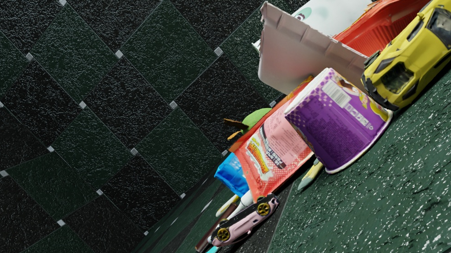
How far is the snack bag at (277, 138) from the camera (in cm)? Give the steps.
Edges: (231, 151), (313, 77)
Real size ≈ 18.1 cm
Apparent size = sqrt((313 - 231)^2 + (151 - 77)^2) = 110 px
Focal length ≈ 420 px
Depth = focal length * real size / apparent size = 420 * 18.1 / 110 = 69.1 cm
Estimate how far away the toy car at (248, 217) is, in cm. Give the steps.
Edges: (209, 243), (278, 201)
Real size ≈ 12.4 cm
Apparent size = sqrt((278 - 209)^2 + (243 - 201)^2) = 81 px
Depth = focal length * real size / apparent size = 420 * 12.4 / 81 = 64.3 cm
